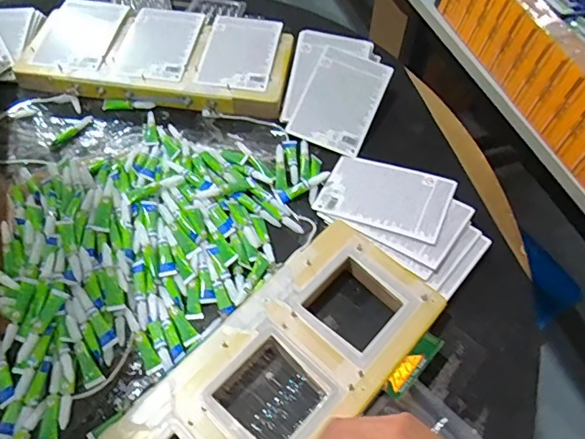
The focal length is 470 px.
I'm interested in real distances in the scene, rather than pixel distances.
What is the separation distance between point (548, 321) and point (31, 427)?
4.189ft

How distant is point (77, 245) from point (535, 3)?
74.7cm

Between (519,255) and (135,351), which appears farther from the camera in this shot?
(519,255)

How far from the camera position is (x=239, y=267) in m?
0.580

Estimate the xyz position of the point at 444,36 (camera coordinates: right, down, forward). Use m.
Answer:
(0.291, -0.350, 0.897)

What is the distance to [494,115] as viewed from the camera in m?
0.852

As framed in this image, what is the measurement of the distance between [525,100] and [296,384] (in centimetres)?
59.0

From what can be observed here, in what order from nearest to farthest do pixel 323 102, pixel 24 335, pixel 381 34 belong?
1. pixel 24 335
2. pixel 323 102
3. pixel 381 34

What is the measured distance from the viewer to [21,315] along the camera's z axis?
531mm

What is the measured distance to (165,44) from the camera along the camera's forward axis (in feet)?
2.518

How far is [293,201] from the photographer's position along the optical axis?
25.60 inches

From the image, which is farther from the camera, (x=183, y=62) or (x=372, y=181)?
(x=183, y=62)

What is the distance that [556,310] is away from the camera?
1.318 metres

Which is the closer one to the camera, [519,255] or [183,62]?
[519,255]

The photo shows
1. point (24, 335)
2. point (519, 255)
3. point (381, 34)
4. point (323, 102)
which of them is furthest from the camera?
point (381, 34)

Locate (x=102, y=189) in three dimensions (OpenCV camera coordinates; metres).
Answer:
(-0.247, -0.040, 0.610)

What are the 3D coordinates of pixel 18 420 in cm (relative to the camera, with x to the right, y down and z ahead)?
(-28.2, 20.8, 48.3)

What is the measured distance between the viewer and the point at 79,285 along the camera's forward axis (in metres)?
0.545

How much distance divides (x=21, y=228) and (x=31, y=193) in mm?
67

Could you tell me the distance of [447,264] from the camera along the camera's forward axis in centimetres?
58.2

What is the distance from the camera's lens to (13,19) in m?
0.826

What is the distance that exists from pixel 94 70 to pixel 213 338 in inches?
19.03

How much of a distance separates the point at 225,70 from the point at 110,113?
0.194 m
